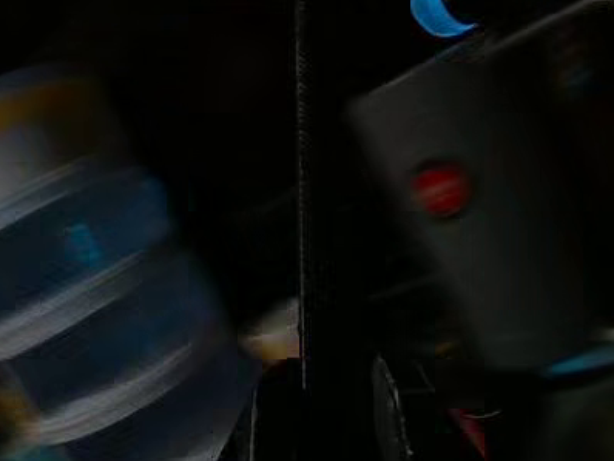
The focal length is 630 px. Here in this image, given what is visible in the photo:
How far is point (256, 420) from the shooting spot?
0.082m

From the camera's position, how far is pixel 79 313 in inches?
21.14

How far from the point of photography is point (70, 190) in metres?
0.538

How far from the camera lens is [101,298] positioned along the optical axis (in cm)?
53.7

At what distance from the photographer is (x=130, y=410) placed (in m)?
0.529

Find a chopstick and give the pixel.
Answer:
[300, 147]

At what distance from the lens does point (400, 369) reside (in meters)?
0.093
